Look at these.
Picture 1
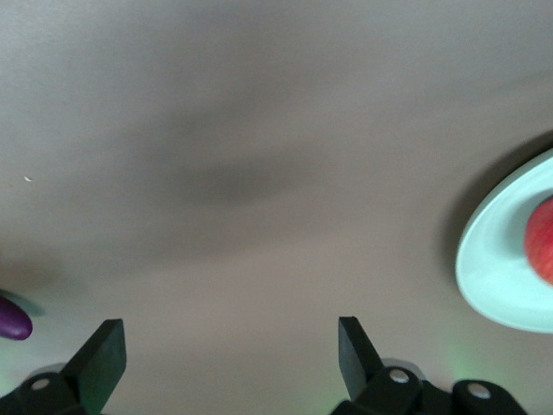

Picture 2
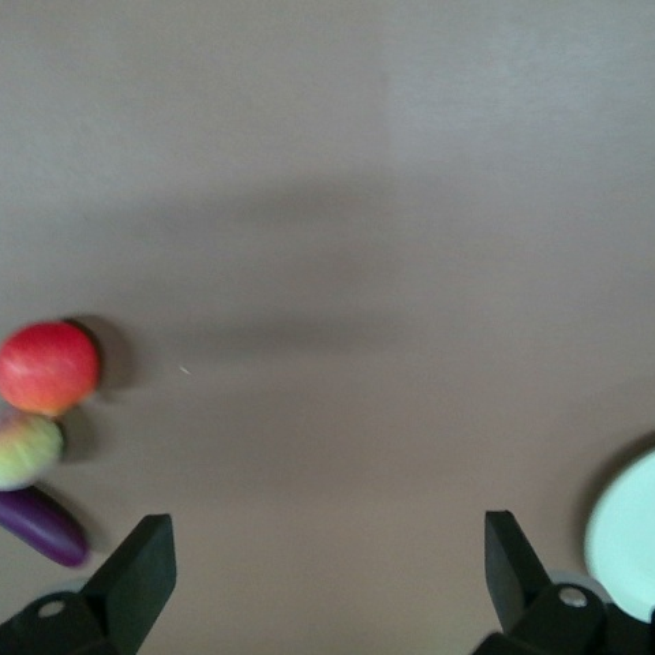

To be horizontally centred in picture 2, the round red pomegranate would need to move right.
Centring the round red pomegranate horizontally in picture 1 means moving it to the left.
